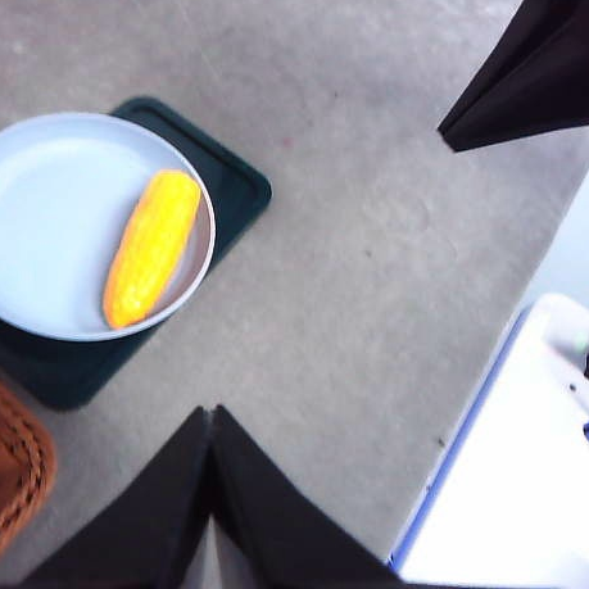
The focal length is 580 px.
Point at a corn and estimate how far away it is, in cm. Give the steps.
Position in the image: (159, 223)
Endpoints: (122, 240), (178, 261)
Size in pixels = sqrt((178 - 122)^2 + (261 - 240)^2) = 60 px
Real size: about 4.7 cm
Depth = focal length * real size / size in pixels = 580 * 4.7 / 60 = 45.4 cm
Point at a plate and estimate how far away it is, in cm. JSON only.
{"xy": [40, 200], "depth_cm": 48.8}
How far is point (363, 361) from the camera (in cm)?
46.7
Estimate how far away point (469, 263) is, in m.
0.53
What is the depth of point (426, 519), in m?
0.41
